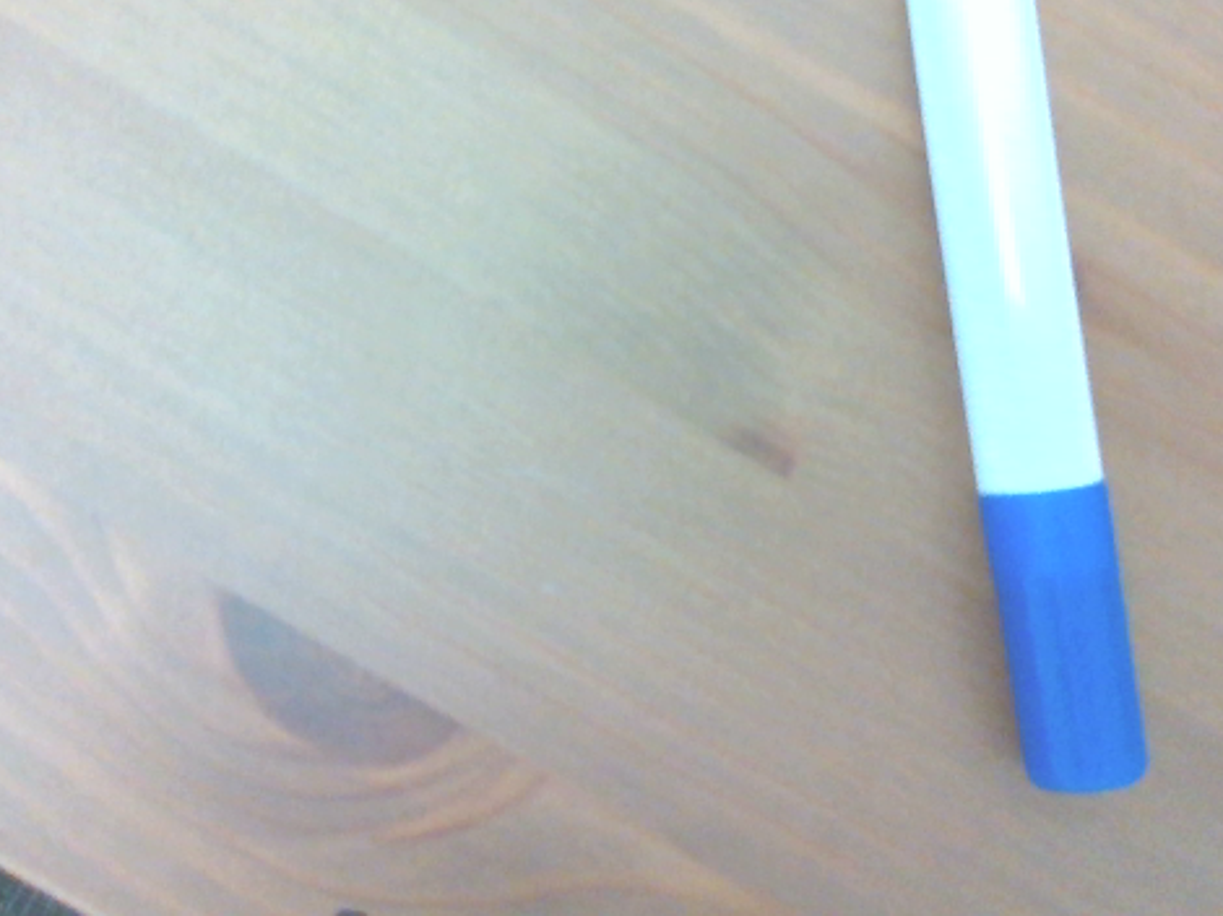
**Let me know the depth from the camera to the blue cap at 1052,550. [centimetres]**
18.8

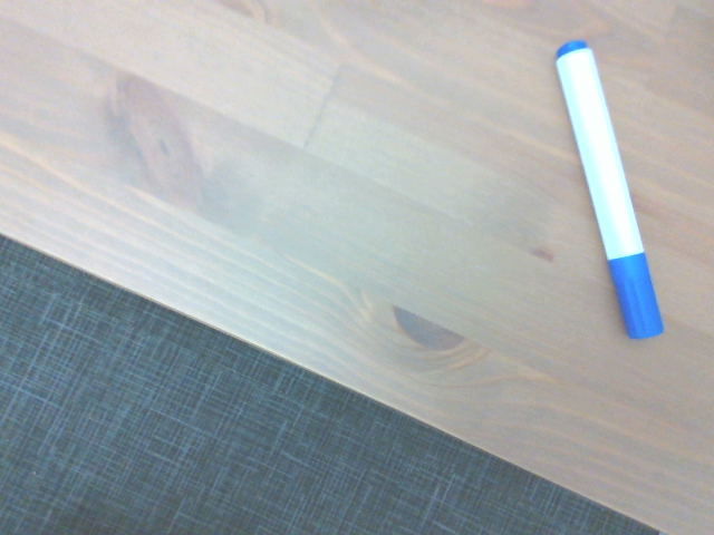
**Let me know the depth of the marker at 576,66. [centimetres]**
29.0

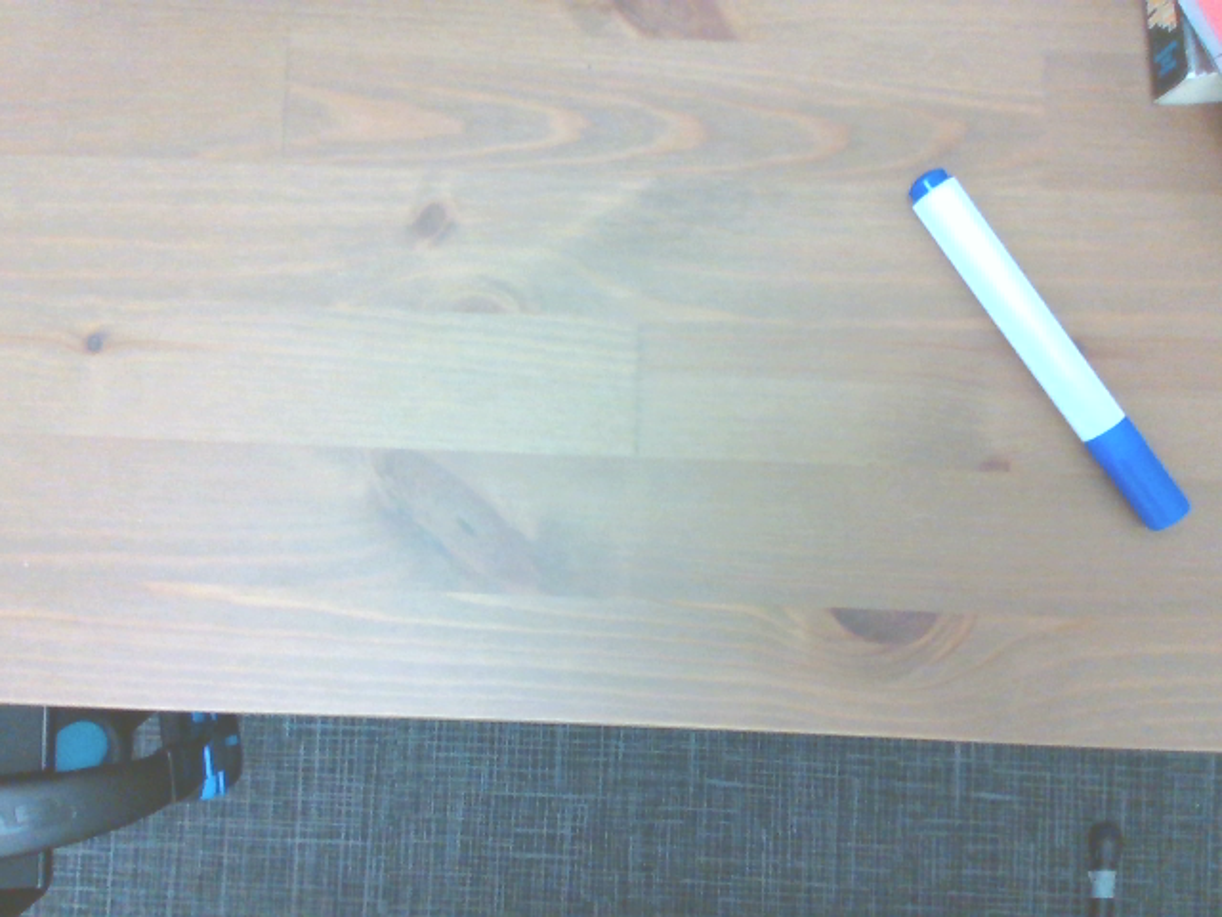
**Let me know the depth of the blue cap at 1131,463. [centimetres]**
35.5

